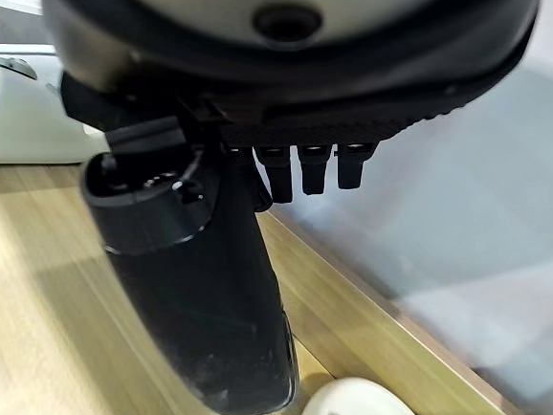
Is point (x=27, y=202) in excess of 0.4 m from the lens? Nope
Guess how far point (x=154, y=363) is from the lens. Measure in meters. Estimated at 0.209 m.
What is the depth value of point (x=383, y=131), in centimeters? It's about 7.0 cm away.
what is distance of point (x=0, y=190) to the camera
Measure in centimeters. Close to 28.0 cm.
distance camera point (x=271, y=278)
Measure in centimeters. I'd estimate 7.7 cm.
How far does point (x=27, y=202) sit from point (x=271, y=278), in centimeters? They're about 31.7 cm apart.
